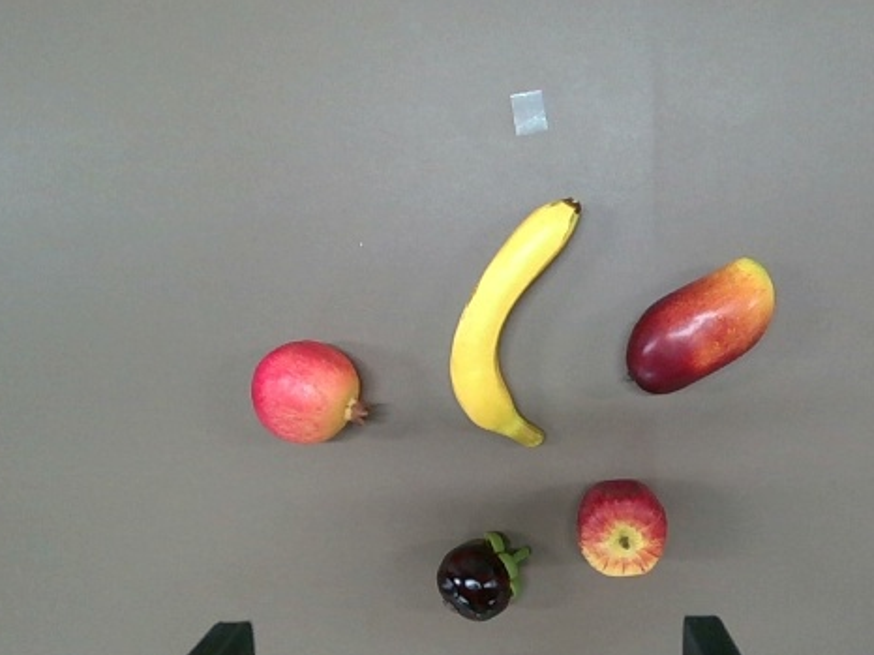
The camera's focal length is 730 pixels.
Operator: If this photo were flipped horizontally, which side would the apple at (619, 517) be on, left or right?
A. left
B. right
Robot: A. left
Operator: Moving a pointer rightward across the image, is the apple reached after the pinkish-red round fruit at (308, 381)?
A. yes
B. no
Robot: A. yes
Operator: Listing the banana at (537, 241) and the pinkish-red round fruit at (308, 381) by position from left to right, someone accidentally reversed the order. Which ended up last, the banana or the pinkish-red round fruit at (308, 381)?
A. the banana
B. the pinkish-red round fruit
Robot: B. the pinkish-red round fruit
